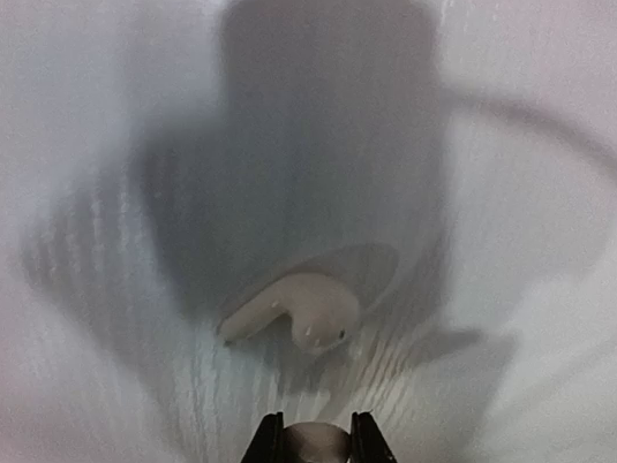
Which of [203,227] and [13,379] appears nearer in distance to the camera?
[203,227]

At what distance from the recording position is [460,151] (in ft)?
0.25

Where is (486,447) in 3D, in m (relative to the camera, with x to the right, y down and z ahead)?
(0.077, 0.094, 0.141)

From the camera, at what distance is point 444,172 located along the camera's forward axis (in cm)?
7.7

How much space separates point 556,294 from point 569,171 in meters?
0.04

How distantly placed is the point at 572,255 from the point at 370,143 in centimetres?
6.8

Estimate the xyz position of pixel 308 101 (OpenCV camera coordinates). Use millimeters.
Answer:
(0, -23, 69)

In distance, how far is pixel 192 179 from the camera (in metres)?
0.07

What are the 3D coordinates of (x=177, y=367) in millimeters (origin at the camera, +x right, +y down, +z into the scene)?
(-36, 38, 100)

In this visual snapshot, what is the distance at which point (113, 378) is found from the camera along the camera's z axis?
0.10 meters

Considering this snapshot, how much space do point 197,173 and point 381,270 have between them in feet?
0.15

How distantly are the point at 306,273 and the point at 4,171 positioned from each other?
0.241 feet

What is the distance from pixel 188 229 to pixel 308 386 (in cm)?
5.8

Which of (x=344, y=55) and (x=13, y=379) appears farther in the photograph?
(x=13, y=379)

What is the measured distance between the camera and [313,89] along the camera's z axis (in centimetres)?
6.8

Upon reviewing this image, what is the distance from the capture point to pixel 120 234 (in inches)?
3.12

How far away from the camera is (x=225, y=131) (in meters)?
0.07

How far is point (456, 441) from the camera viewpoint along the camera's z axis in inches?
5.27

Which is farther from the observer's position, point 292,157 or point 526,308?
point 526,308

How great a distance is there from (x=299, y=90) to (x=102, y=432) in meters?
0.13

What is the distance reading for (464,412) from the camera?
123 mm
